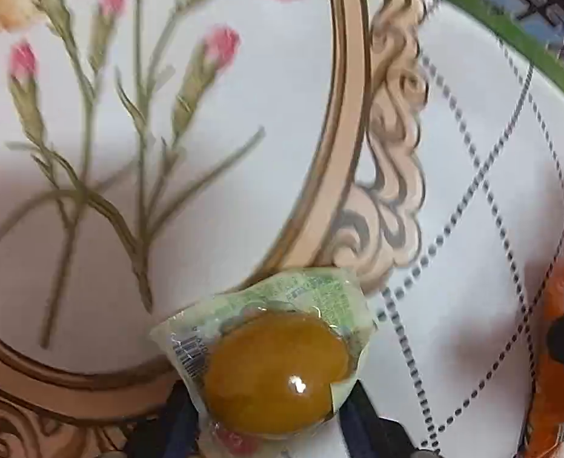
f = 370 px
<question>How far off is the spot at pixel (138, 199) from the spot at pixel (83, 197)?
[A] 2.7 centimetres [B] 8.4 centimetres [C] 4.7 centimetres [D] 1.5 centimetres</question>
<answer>D</answer>
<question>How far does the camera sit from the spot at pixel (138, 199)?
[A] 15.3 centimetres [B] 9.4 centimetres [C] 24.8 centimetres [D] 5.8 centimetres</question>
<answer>B</answer>
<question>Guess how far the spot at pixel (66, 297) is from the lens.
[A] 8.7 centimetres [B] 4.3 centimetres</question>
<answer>A</answer>
